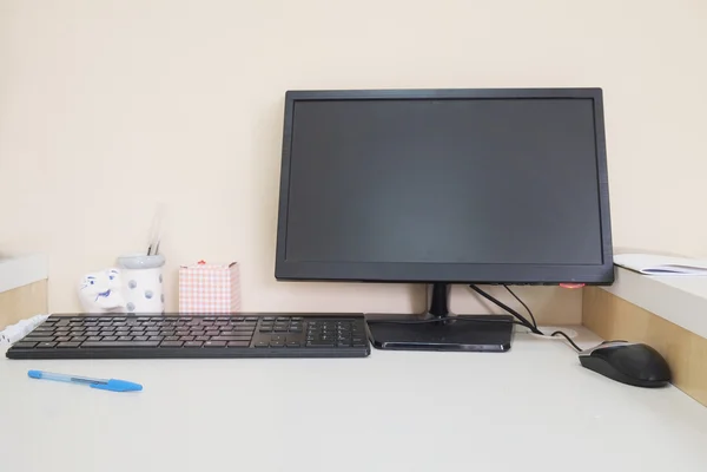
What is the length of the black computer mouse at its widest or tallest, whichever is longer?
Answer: 0.104 m.
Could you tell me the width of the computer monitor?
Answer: Best guess: 0.441 m.
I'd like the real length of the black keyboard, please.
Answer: It's 0.460 m long.
